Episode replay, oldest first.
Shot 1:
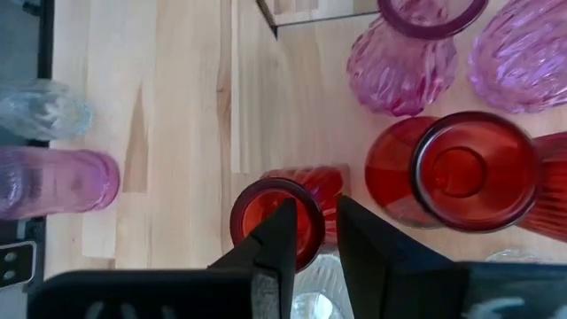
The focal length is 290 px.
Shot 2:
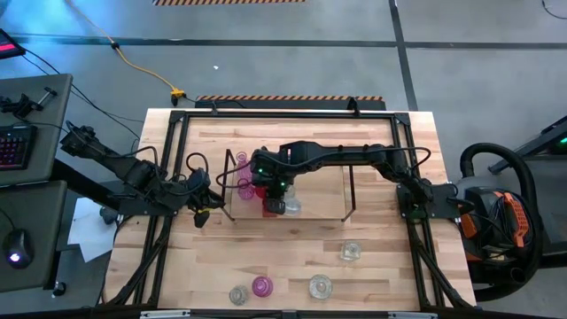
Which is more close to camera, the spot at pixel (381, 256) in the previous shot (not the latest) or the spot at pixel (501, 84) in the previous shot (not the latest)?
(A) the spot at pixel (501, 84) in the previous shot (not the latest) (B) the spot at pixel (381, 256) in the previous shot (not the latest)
B
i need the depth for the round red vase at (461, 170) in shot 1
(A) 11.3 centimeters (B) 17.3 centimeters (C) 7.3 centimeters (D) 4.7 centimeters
A
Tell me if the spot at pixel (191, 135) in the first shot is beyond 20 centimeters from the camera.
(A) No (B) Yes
B
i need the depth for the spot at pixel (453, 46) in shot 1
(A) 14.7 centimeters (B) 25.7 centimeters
A
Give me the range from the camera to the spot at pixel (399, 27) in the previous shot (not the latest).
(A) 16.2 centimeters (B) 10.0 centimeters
B
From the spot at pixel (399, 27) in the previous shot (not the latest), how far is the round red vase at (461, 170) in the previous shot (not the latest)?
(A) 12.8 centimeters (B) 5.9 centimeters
B
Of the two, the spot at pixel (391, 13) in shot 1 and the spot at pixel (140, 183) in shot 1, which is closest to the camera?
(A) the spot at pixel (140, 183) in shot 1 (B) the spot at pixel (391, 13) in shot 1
B
